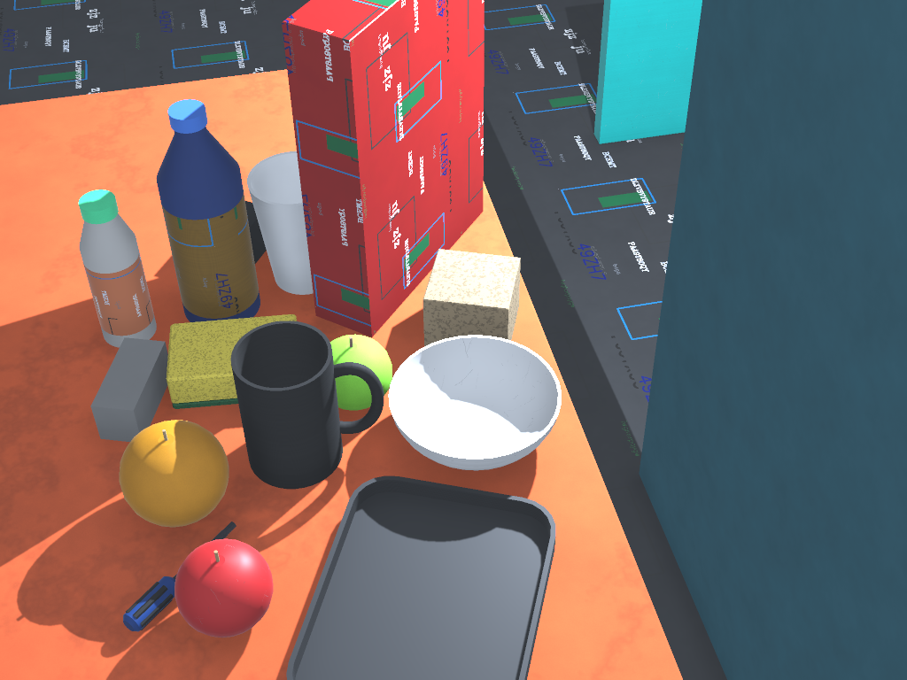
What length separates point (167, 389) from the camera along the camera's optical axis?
1.093m

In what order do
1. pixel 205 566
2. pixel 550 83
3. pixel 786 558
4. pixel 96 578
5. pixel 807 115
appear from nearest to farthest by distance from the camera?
pixel 205 566 → pixel 96 578 → pixel 807 115 → pixel 786 558 → pixel 550 83

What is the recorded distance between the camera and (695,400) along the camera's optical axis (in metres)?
1.796

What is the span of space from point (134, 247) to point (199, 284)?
0.217ft

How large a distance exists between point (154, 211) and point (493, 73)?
74.94 inches

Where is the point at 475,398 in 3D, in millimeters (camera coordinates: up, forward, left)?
(-50, 1073, -18)

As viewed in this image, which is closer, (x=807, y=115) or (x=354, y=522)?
(x=354, y=522)

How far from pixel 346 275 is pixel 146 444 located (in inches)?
9.63

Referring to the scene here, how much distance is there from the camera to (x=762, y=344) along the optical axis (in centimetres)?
152.6

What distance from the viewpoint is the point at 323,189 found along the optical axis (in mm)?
1046

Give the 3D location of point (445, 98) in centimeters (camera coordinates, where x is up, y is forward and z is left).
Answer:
(21.0, 110.7, 0.7)

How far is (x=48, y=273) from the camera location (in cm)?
120.7

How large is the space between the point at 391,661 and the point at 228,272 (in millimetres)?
387

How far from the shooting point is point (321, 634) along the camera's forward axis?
0.907 m

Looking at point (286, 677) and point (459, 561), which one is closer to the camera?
point (286, 677)

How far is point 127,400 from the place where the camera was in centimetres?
102.9

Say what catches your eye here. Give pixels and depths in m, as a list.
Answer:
- screwdriver (158, 597): 0.916 m
- bowl (475, 401): 1.071 m

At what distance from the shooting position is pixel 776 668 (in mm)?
1650
